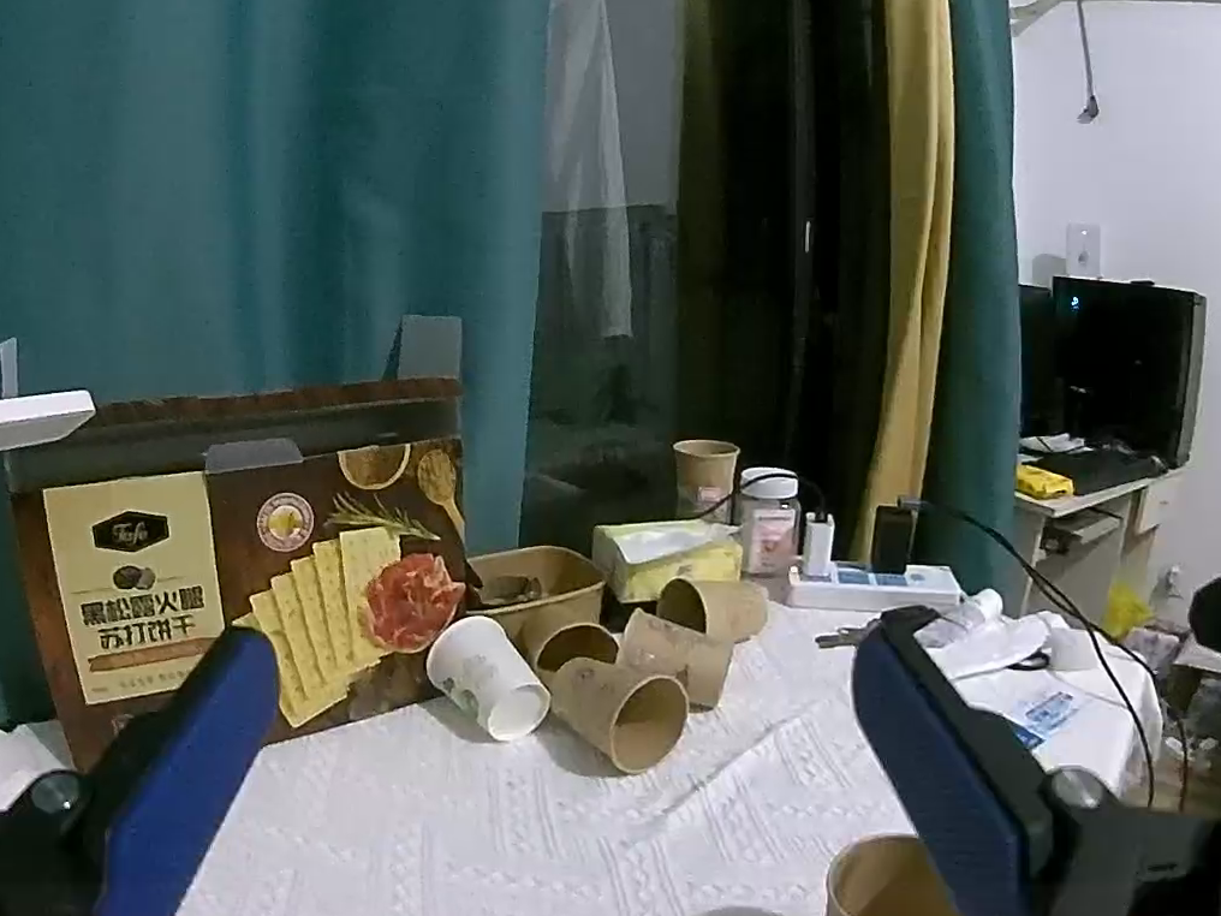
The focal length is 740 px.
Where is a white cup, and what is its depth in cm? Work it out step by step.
Position in the image: (474, 659)
Endpoints: (442, 631), (537, 726)
Apparent size = √((537 − 442)² + (726 − 631)²) = 134 px
Real size ≈ 10.3 cm
Distance = focal length × real size ÷ apparent size = 740 × 10.3 ÷ 134 = 56.9 cm
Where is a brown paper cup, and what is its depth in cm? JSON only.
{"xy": [620, 708], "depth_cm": 46.5}
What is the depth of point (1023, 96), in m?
1.86
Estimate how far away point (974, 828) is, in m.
0.07
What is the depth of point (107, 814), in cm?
6.2
